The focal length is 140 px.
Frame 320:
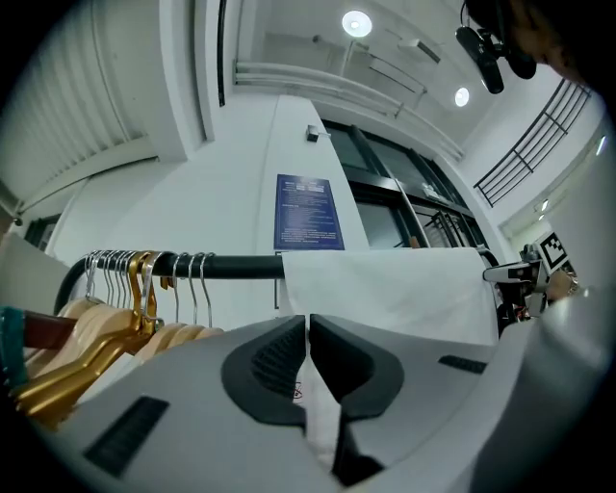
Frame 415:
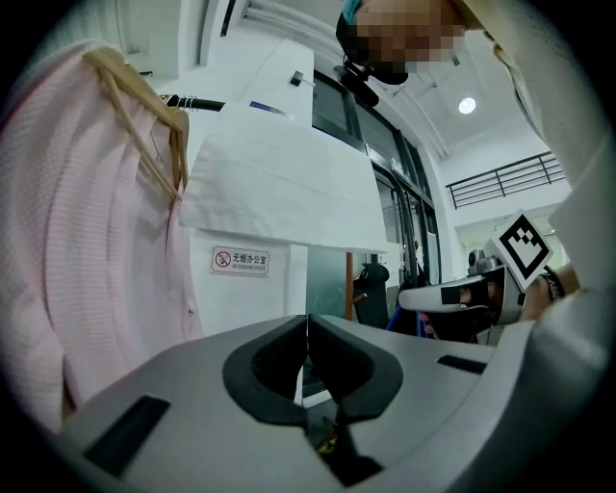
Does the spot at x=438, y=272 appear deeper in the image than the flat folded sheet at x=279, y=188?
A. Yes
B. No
A.
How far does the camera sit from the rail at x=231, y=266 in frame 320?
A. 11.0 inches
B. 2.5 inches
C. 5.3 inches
C.
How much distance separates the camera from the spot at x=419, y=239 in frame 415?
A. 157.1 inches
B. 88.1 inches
B.
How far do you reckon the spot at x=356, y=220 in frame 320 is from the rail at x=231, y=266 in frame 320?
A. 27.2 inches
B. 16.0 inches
A.
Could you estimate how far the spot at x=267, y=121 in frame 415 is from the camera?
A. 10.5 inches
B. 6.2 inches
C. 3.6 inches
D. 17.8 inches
A.
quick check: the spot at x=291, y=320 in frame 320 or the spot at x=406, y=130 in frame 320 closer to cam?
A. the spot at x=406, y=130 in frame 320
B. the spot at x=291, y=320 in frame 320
B.
